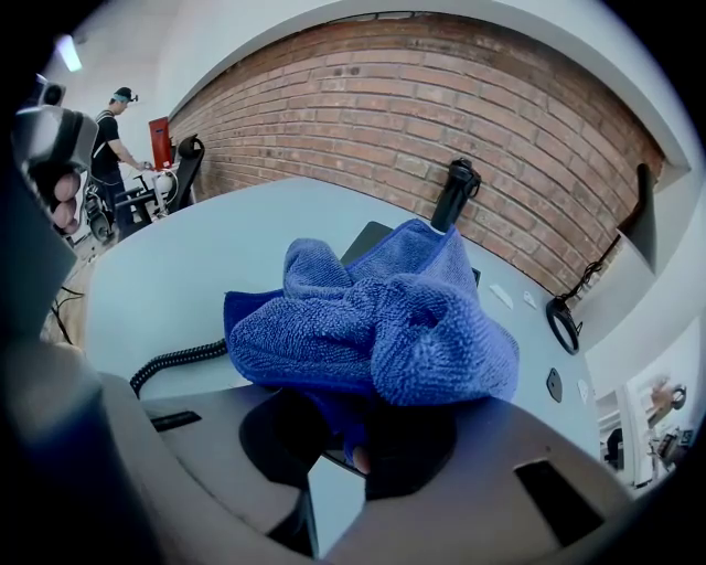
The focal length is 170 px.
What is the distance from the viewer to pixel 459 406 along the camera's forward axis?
0.050 metres

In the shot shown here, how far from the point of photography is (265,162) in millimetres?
720

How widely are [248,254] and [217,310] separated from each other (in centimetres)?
11.3

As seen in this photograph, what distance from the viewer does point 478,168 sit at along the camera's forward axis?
1.160 feet

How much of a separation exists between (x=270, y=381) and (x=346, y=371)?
0.125 feet

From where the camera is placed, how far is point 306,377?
7.1 centimetres

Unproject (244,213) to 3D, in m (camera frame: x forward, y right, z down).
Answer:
(0.340, -0.262, -0.162)

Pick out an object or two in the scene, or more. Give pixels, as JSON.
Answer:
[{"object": "blue cloth", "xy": [376, 319]}]

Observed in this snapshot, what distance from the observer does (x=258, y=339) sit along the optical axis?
0.076 metres

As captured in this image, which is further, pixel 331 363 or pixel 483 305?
pixel 483 305

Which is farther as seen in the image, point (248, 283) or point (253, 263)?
point (253, 263)

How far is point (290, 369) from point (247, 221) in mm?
363

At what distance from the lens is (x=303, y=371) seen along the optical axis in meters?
0.073

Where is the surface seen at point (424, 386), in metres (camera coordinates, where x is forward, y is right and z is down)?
(0.055, 0.027, 0.041)

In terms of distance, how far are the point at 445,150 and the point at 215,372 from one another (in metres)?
0.662

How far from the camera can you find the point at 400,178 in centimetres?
48.7

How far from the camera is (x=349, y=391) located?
0.228 feet

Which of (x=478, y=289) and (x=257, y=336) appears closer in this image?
(x=257, y=336)
